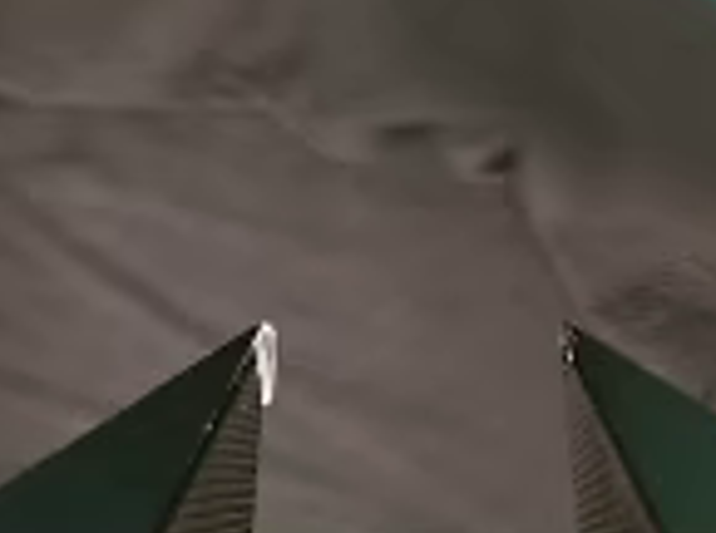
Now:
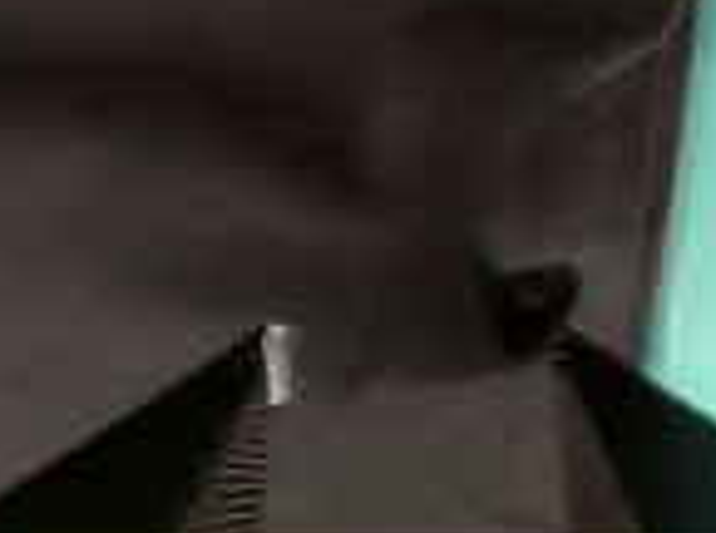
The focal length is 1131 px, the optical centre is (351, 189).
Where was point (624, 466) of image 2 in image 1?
on the gripper
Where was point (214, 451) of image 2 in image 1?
on the gripper
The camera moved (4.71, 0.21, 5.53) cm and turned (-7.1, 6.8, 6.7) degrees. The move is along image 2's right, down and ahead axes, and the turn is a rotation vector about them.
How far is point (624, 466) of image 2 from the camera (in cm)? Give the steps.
Match in image 1: it moves with the camera, so can't triangulate
Estimated depth ≈ 13.9 cm
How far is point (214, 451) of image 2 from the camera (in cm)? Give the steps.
Match in image 1: it moves with the camera, so can't triangulate
Estimated depth ≈ 12.6 cm
